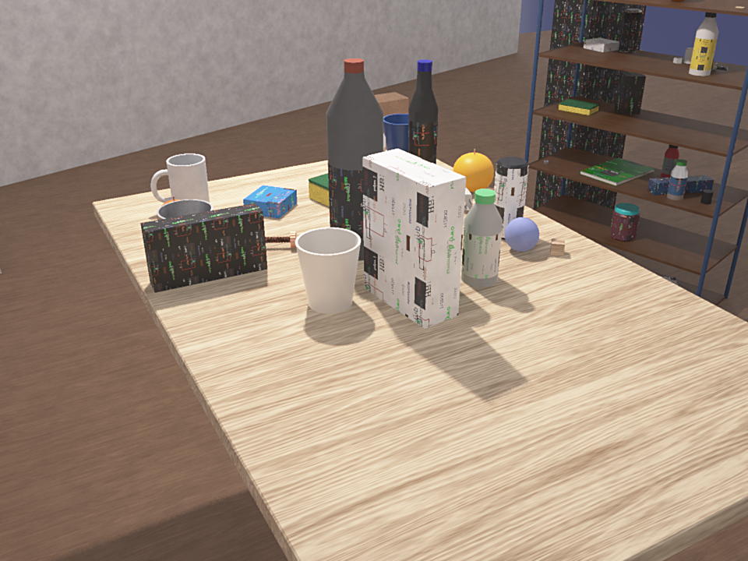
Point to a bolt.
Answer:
(284,239)

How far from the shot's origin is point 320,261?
3.372ft

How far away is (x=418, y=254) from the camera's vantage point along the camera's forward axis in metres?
1.005

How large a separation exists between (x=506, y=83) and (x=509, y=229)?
4.392 meters

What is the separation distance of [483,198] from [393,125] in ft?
1.835

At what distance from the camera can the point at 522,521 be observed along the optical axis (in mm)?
730

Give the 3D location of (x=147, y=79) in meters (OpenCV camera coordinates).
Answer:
(-1.190, -1.059, 3.969)

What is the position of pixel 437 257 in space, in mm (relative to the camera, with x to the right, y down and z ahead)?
(84, -31, 1001)

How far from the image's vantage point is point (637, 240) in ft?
8.415

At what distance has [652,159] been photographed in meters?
3.912

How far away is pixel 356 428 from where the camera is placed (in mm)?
854

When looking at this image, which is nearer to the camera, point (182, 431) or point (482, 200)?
point (482, 200)

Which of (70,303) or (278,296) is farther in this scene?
(70,303)

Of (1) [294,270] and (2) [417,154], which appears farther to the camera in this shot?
(2) [417,154]

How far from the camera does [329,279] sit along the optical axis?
3.427ft

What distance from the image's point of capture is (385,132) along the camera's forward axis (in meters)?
1.632

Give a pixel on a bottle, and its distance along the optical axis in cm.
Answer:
(481, 241), 111.2 cm

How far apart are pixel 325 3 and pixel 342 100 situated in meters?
3.833

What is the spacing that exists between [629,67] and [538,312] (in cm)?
150.8
